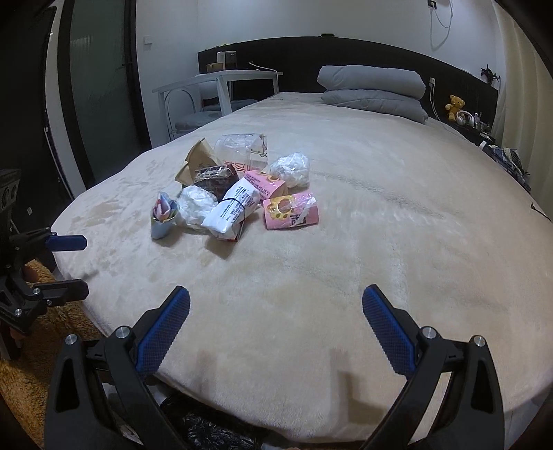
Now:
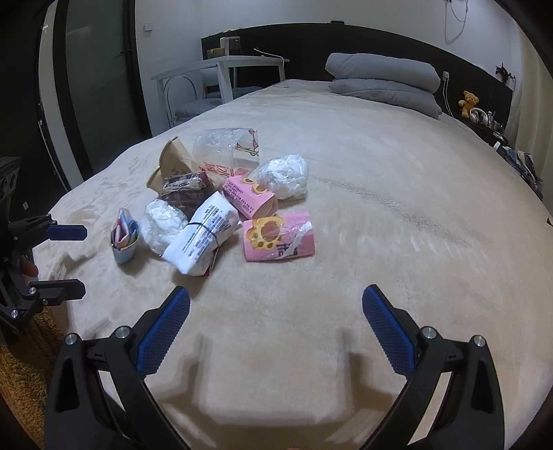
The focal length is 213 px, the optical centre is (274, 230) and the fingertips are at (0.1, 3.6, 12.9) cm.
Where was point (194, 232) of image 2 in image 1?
[229, 204]
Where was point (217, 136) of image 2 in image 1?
[235, 140]
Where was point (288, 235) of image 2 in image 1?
[298, 208]
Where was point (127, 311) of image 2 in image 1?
[165, 274]
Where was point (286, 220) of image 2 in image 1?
[296, 197]
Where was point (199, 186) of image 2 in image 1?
[227, 174]
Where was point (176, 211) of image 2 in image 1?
[208, 193]
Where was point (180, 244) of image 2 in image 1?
[217, 214]
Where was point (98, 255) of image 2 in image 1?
[130, 236]
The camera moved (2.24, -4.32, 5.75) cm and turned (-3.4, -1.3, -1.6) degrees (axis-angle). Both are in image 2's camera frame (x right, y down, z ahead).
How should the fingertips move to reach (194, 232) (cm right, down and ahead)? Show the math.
Match in image 1: (229, 204)
Lens distortion: small
Corrected for the turn = (229, 204) rotated by (3.4, 1.3, 1.6) degrees = (235, 190)
Disparity in y = 190 − 232 = -42 px
Pixels from centre = 190 − 230 = -40 px
Depth = (focal length × move down − pixels from centre × move ahead) ÷ disparity = (213 × (-4.32) − (-40) × 5.75) ÷ (-42) = (-920.16 − (-230)) ÷ (-42) = -690.16 ÷ (-42) = 16.4 cm
Right of the camera ≈ -6.5 cm
Down from the camera ≈ 0.2 cm
Offset = (right, down, depth) − fingertips = (-6.5, 0.2, 16.4) − (0.1, 3.6, 12.9) = (-6.6, -3.4, 3.5) cm
Between the fingers? no
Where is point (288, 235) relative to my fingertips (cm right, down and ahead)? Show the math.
Match in image 1: (298, 208)
Lens distortion: small
Corrected for the turn = (298, 208) rotated by (3.4, 1.3, 1.6) degrees = (304, 196)
Disparity in y = 196 − 235 = -39 px
Pixels from centre = 196 − 230 = -34 px
Depth = (focal length × move down − pixels from centre × move ahead) ÷ disparity = (213 × (-4.32) − (-34) × 5.75) ÷ (-39) = (-920.16 − (-195.5)) ÷ (-39) = -724.66 ÷ (-39) = 18.6 cm
Right of the camera = (x − centre x) × depth ÷ focal length = (288 − 274) × 18.6 ÷ 213 = 1.2 cm
Down from the camera = (y − centre y) × depth ÷ focal length = (235 − 230) × 18.6 ÷ 213 = 0.4 cm
Offset = (right, down, depth) − fingertips = (1.2, 0.4, 18.6) − (0.1, 3.6, 12.9) = (1.1, -3.2, 5.7) cm
Between the fingers? no
